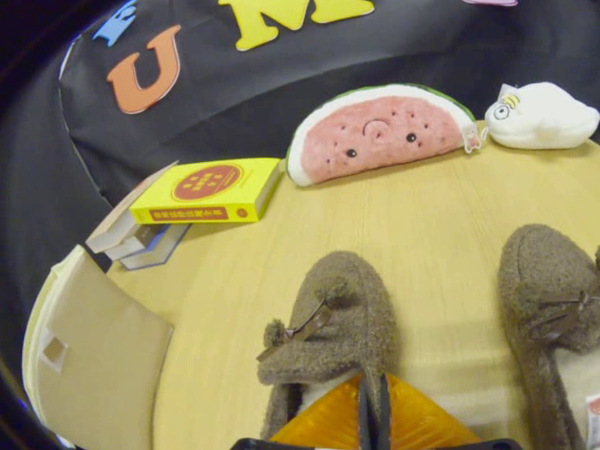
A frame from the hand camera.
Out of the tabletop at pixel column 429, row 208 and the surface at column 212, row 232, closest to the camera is the tabletop at pixel column 429, row 208.
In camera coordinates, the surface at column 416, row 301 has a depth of 20.4 centimeters.
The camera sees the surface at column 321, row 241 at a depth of 33.4 centimeters.
